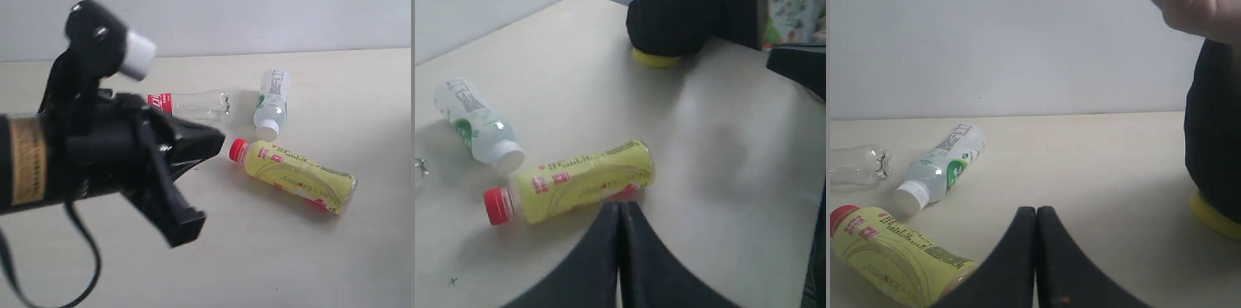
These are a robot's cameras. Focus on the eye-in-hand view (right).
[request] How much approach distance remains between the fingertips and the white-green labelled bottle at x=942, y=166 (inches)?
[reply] 11.7 in
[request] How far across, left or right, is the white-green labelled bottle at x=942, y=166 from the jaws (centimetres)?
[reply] left 12.3 cm
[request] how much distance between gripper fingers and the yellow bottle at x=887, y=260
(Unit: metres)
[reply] 0.232 m
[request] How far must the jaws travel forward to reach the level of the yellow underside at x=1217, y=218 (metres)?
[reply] 0.223 m
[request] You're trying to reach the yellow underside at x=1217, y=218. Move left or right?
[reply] right
